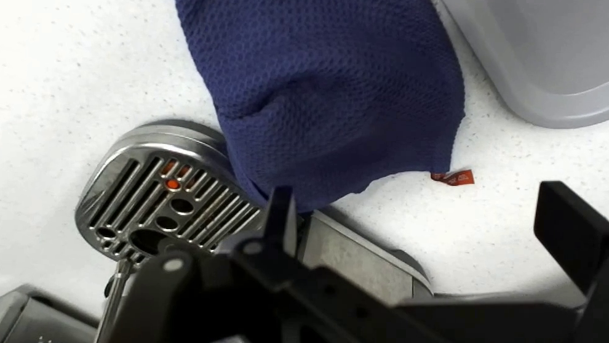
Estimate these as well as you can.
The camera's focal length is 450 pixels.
Q1. Estimate the distance between the camera and the dark blue towel at x=321, y=69. Measure in m. Roughly is fine.
A1. Approximately 0.25 m.

Q2. Is the small red tag at x=457, y=177 nearer the camera than the spot at x=61, y=228, or is it the reverse?
A2. The small red tag at x=457, y=177.

Q3. For this image, determine the depth of the spot at x=484, y=263. Measure in m. Roughly is fine.
A3. Approximately 0.45 m.

Q4. Estimate the distance that separates the small red tag at x=457, y=177 and the spot at x=227, y=29. Measure in m. Roughly is fine.
A4. Approximately 0.22 m.

Q5. Give the 3D distance separating the spot at x=61, y=228 and the spot at x=347, y=147. Measure in m. Roughly is fine.
A5. Approximately 0.37 m.

Q6. distance from camera to the spot at x=11, y=133 in m? Roughly is fine.
A6. Approximately 0.42 m.

